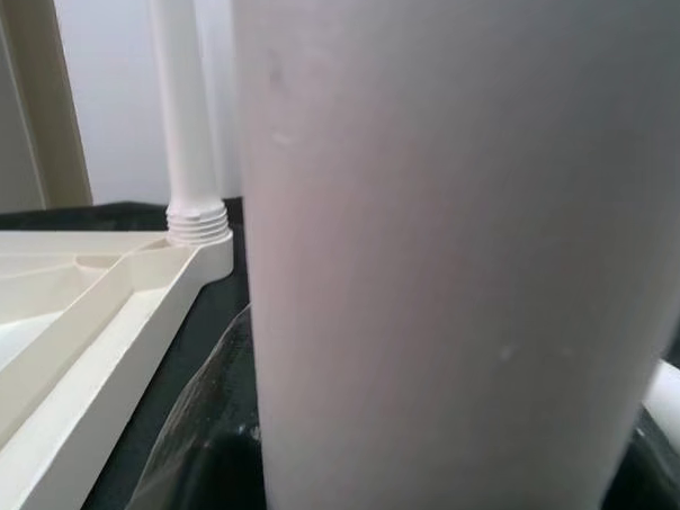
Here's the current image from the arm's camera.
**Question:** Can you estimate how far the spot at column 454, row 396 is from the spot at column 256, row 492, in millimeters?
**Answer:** 30 millimeters

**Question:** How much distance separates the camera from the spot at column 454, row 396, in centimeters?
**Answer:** 5.5 centimeters

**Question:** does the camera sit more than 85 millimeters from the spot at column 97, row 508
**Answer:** yes

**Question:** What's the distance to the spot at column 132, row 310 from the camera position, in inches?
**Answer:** 12.2 inches

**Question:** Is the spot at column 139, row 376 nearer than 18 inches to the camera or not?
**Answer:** yes

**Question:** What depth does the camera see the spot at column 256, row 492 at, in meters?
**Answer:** 0.061 meters

